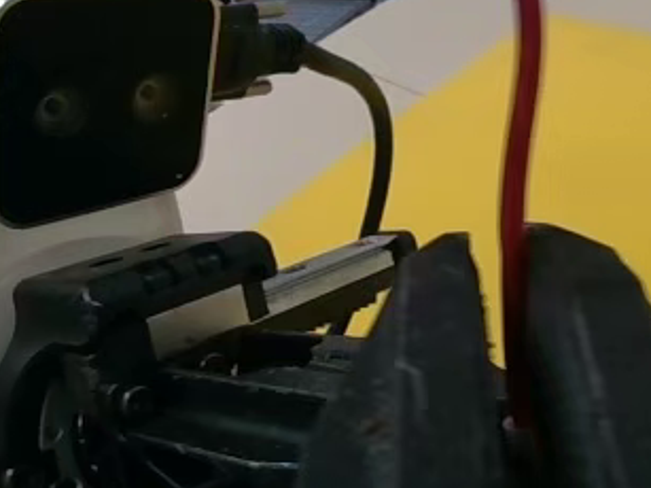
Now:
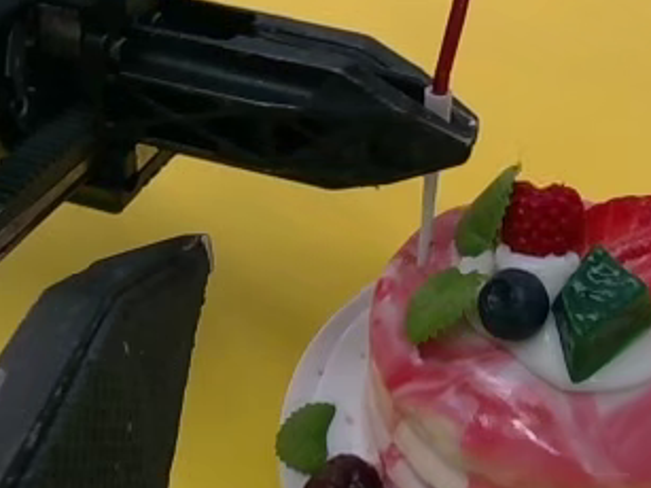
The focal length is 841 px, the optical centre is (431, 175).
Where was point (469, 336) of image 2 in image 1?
hidden
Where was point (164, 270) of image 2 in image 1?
on the gripper
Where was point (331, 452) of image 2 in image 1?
out of view
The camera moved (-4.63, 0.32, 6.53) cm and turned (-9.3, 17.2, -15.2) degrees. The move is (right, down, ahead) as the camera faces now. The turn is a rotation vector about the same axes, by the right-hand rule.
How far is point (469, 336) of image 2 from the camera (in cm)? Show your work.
Match in image 1: hidden, so can't triangulate
Depth ≈ 16.7 cm
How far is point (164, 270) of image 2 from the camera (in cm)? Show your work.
Match in image 1: it moves with the camera, so can't triangulate
Depth ≈ 8.5 cm
